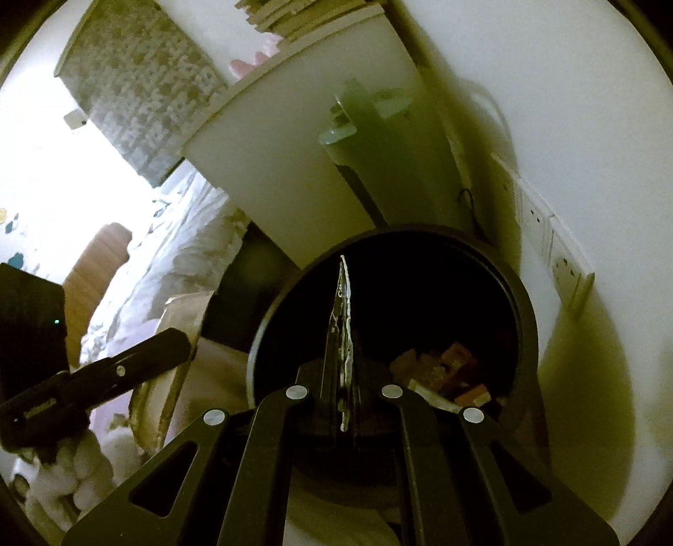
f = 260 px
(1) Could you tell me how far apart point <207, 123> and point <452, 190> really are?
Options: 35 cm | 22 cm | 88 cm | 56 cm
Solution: 56 cm
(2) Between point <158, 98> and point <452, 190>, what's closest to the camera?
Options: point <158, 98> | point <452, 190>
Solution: point <452, 190>
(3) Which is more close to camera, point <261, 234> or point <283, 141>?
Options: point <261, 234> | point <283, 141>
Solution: point <283, 141>
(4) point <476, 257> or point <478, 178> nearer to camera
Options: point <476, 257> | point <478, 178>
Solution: point <476, 257>
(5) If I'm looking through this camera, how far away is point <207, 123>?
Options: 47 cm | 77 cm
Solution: 47 cm
